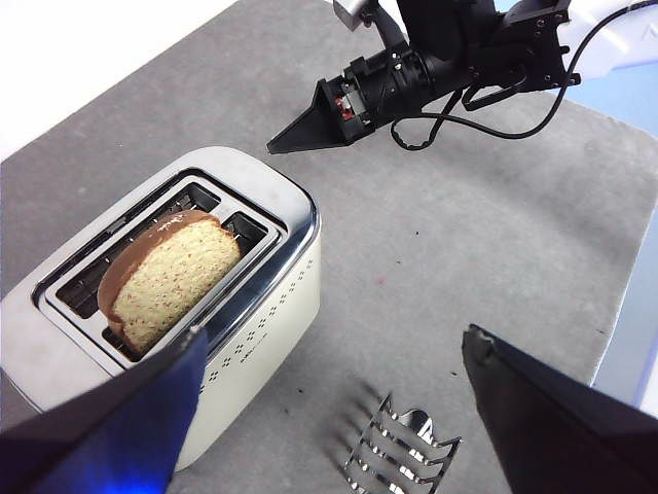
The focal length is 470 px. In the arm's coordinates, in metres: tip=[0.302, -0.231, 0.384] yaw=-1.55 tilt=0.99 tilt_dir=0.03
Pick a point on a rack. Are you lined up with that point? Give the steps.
Rack: pixel (396, 453)
Going straight down, the gripper lands: below the image
Gap right in the image ≈ 0.054 m
Gap up in the image ≈ 0.052 m
Image right, in the arm's axes = (cos(yaw), sin(yaw)) = (cos(-1.55), sin(-1.55)) = (0.021, -1.000)
Image up, in the arm's axes = (-sin(yaw), cos(yaw)) = (1.000, 0.021)
Move = gap right * image right + gap up * image up = 0.054 * (0.021, -1.000) + 0.052 * (1.000, 0.021) = (0.053, -0.053) m
Goal = tip + move = (0.302, -0.231) + (0.053, -0.053) = (0.355, -0.284) m
Length of the move = sqrt(0.053^2 + (-0.053)^2) = 0.075 m
Lined up (within 0.02 m)? 0.075 >= 0.02, so no
